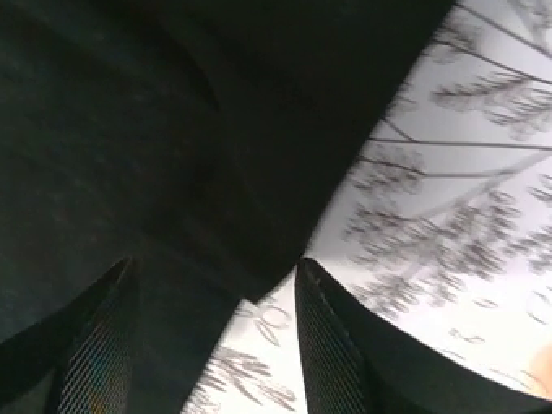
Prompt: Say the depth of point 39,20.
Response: The camera is 12.4 cm from point 39,20.

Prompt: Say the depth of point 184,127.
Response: The camera is 13.7 cm from point 184,127.

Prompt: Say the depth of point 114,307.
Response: The camera is 11.4 cm from point 114,307.

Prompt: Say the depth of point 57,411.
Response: The camera is 7.5 cm from point 57,411.

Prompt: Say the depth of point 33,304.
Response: The camera is 19.3 cm from point 33,304.

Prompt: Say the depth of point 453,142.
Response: The camera is 13.3 cm from point 453,142.

